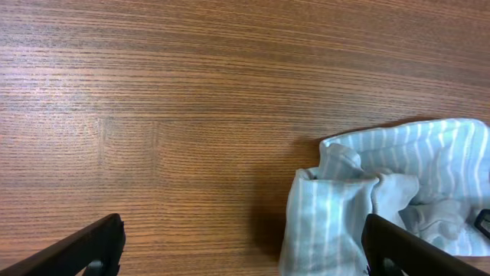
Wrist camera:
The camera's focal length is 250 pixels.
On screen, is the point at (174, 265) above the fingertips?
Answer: No.
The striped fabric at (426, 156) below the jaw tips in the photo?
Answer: No.
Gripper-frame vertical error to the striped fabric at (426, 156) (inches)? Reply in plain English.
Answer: Shift 1.4 inches down.
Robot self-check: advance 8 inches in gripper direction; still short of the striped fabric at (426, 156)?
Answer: no
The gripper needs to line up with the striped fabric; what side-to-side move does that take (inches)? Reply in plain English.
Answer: Something like 6.1 inches right.
